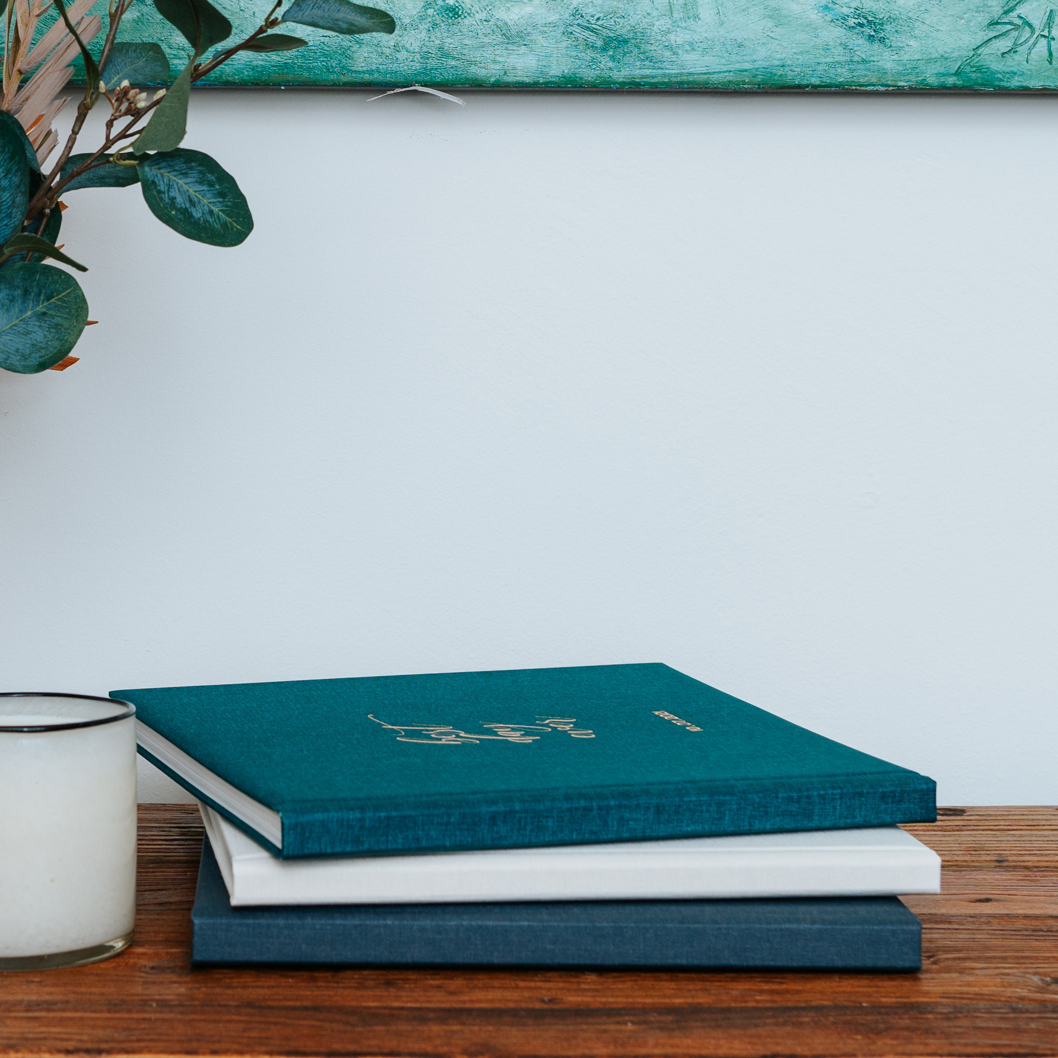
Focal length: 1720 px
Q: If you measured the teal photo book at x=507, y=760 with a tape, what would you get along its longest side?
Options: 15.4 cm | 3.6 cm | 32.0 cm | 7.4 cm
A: 32.0 cm
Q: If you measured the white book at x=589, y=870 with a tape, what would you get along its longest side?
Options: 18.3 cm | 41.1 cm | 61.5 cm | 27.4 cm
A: 27.4 cm
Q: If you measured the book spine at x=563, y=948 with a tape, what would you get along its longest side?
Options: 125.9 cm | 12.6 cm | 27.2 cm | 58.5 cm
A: 27.2 cm
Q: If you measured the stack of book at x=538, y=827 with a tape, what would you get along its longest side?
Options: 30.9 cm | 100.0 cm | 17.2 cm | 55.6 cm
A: 30.9 cm
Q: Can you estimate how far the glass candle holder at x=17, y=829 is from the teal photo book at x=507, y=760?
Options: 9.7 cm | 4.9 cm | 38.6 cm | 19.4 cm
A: 19.4 cm
